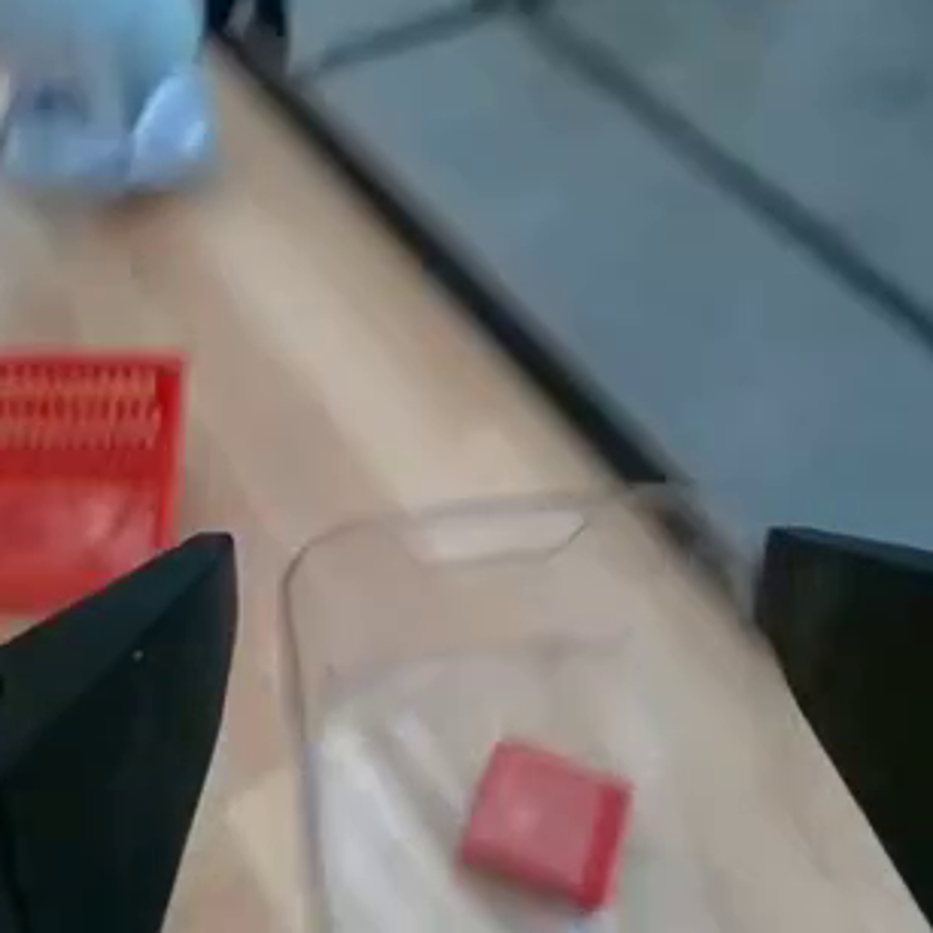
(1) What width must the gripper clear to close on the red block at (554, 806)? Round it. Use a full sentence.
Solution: Edge to edge, the red block at (554, 806) spans 2 in.
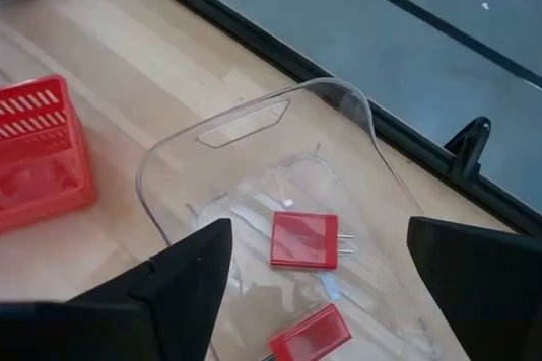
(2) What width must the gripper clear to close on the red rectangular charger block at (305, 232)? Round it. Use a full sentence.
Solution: Edge to edge, the red rectangular charger block at (305, 232) spans 2 in.
